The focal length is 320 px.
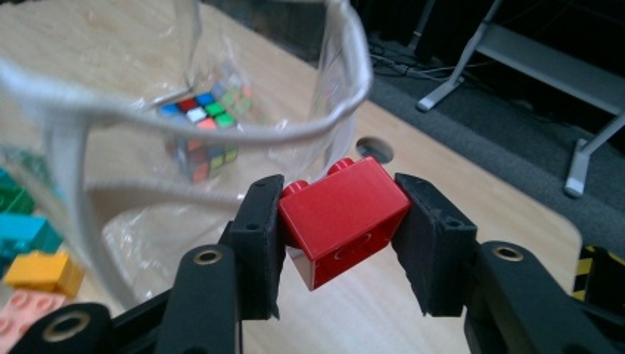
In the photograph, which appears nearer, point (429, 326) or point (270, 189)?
point (270, 189)

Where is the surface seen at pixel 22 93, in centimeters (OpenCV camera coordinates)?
(-7.1, -2.0, 7.8)

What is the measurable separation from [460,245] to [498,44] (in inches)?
76.79

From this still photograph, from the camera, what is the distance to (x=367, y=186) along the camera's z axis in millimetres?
90

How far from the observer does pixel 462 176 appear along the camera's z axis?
40.6 centimetres

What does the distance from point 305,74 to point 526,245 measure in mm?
371

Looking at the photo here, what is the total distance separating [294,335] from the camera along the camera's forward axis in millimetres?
248

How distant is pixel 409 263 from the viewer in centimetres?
8.6

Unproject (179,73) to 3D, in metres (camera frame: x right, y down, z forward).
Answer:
(-0.183, -0.143, 0.440)

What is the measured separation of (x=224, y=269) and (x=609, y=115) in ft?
7.620

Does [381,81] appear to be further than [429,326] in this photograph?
Yes

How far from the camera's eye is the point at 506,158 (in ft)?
5.027

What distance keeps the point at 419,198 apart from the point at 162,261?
9.68 inches

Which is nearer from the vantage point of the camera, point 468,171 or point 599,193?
point 468,171

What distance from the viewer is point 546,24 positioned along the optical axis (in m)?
1.536

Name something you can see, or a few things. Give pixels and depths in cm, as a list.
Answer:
- red brick [339, 216]: 8.5 cm

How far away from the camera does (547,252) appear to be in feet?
1.149

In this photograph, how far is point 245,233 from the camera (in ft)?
0.230
